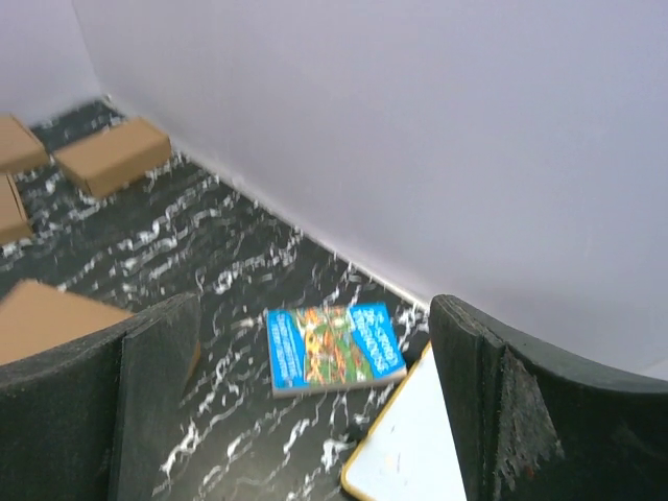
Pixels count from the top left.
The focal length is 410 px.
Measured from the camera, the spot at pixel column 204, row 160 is 86 centimeters away.
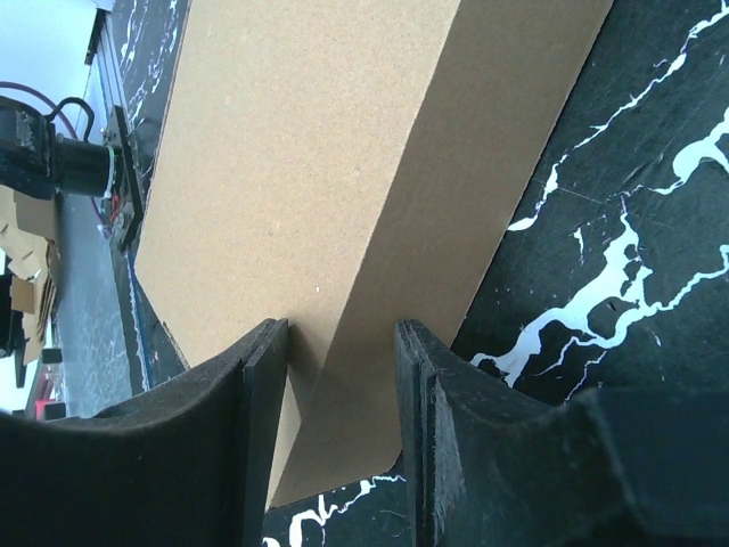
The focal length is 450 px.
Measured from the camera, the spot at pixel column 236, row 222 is 18 centimeters away.
